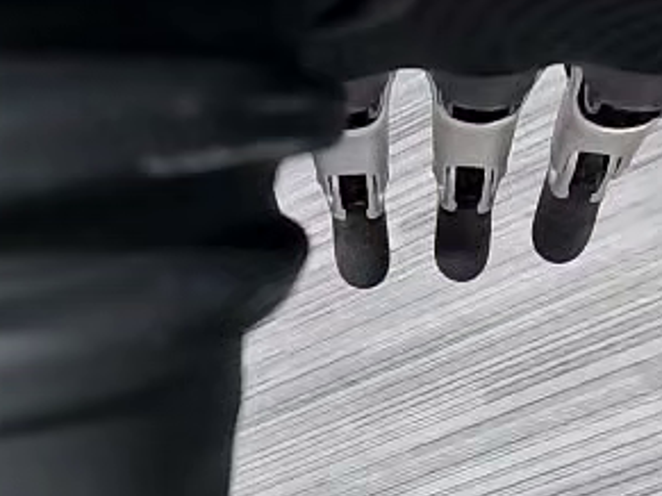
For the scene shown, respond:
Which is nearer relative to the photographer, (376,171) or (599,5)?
(599,5)

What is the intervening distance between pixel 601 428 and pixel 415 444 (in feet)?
0.529

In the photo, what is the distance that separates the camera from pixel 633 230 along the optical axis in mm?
559

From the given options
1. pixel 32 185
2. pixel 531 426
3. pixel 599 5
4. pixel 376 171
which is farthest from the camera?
pixel 531 426

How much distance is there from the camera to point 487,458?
1.832 ft

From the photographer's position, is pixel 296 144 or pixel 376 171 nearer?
pixel 296 144

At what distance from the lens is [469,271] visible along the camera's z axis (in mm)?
195

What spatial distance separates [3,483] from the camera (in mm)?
52

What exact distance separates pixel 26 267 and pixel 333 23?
30 mm

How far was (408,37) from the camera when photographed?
0.068 meters

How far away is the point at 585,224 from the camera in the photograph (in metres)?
0.161

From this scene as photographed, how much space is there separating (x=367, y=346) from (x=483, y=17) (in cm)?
58.5

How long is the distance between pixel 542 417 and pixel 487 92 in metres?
0.491

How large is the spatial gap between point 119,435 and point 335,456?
0.593m

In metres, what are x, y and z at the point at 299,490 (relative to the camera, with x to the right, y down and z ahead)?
(-0.030, 0.224, 0.626)

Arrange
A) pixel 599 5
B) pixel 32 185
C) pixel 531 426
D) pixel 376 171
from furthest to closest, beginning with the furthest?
pixel 531 426
pixel 376 171
pixel 599 5
pixel 32 185

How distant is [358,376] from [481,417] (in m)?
0.124

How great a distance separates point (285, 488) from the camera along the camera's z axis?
0.633 metres

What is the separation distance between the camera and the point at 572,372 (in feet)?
1.800

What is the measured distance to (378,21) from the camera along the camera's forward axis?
0.209ft

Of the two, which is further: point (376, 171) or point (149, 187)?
point (376, 171)

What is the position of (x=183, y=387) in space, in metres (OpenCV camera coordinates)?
(-0.012, 0.012, 0.058)

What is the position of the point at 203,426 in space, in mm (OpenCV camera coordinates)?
(-11, 16, 61)
